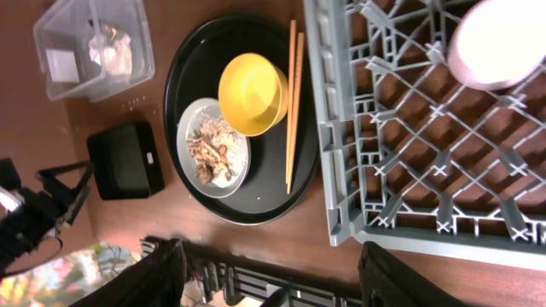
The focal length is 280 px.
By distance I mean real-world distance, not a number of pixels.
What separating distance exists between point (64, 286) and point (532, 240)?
2.867 meters

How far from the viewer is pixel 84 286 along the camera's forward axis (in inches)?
91.41

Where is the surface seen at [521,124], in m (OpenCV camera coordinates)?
(0.251, -0.028, 0.274)

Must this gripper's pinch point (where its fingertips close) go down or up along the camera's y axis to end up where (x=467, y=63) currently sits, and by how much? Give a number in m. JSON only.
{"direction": "up", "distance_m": 0.104}

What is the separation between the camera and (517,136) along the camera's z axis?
0.278 metres

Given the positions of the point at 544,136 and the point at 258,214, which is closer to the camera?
the point at 544,136

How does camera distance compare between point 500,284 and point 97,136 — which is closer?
point 500,284

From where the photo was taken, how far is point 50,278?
2.097 m

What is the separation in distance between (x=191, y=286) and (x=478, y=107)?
62.0 cm

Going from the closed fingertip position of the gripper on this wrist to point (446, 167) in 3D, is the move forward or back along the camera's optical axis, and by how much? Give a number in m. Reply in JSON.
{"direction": "forward", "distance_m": 0.204}

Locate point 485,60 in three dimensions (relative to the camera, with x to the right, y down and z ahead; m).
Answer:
(0.160, -0.069, 0.204)

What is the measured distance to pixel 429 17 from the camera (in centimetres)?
29.5

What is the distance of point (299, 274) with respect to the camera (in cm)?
47.1

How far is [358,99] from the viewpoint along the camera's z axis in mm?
353

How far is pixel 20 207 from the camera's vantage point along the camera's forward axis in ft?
1.307

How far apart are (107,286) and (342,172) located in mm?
291

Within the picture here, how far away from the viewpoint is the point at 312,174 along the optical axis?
1.335ft

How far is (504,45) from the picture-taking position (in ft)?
0.645

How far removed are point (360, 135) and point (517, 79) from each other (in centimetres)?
17.1

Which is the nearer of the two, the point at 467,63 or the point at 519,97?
the point at 467,63

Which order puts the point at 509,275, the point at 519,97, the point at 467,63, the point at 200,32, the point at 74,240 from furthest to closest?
the point at 74,240 > the point at 200,32 > the point at 509,275 > the point at 519,97 > the point at 467,63

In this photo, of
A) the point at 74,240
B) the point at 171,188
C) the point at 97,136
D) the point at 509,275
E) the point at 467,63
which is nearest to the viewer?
the point at 467,63

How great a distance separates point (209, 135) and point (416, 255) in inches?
14.97

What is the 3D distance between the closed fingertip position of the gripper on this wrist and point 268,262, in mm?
445

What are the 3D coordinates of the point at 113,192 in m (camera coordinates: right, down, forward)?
(-0.433, 0.110, 0.757)

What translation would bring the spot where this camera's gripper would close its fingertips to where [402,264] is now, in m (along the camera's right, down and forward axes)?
(0.035, -0.005, -0.021)

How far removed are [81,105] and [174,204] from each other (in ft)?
1.588
